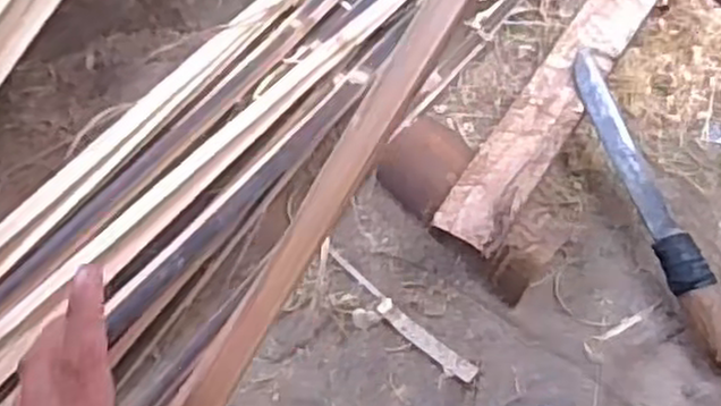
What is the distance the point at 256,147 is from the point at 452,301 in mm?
231

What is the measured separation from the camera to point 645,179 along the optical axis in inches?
28.19

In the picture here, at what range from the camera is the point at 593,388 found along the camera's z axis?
0.724 metres

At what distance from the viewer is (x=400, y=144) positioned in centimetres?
76.2

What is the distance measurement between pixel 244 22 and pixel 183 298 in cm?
28.7

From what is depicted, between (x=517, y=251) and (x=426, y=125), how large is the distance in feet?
0.474

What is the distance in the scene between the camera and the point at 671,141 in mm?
782

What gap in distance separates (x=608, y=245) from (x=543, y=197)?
0.076 m

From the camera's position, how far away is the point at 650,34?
0.837 m

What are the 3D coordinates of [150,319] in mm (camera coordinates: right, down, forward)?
(-180, 103, 767)

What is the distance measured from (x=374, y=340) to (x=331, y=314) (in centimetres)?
4.7

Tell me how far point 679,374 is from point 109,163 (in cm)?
56.5

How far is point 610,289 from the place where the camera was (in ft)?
2.437

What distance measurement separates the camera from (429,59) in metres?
0.404

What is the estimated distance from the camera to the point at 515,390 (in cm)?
73.4

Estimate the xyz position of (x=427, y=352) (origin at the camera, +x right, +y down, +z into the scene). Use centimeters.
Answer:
(6.3, 13.5, 74.7)

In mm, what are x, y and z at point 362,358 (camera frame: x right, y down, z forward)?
(4, 141, 757)

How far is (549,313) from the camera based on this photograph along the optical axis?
0.744 metres
